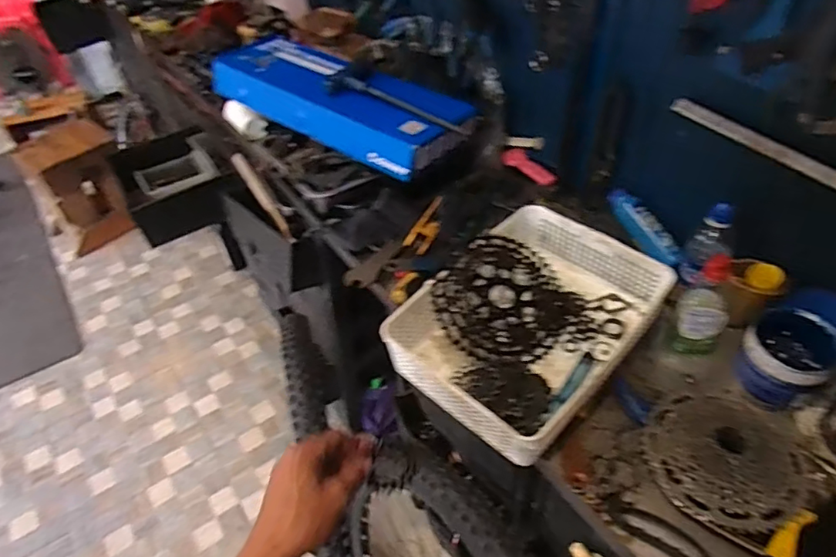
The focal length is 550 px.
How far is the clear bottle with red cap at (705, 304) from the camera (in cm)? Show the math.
Edge pixels: (712, 255), (701, 354)
Physical size ≈ 13.7 cm
Size in pixels = √((712 - 701)² + (354 - 255)²) = 100 px
Distance from the camera = focal length · physical size / size in pixels = 550 · 13.7 / 100 = 75.3 cm
